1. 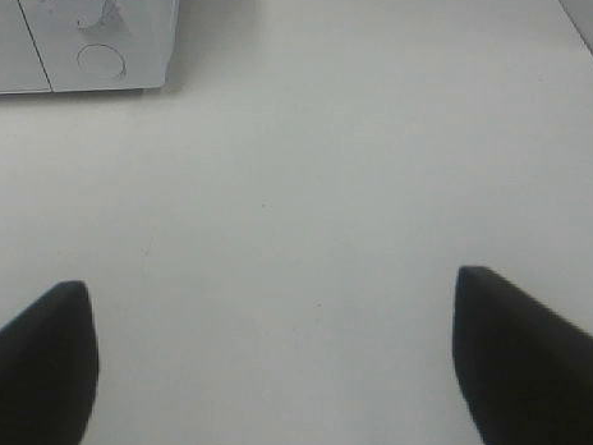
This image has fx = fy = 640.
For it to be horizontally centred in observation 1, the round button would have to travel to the right.
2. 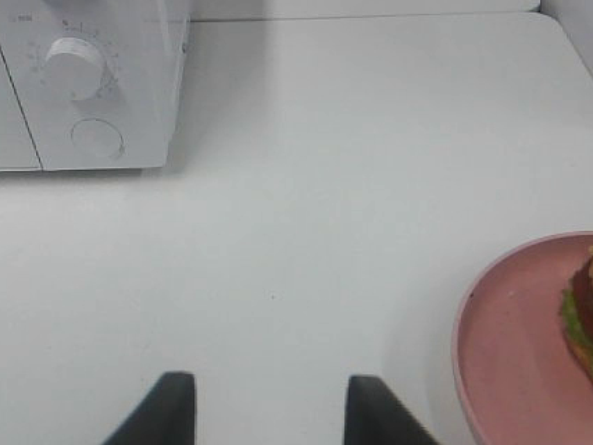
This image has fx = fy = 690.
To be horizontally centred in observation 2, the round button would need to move right.
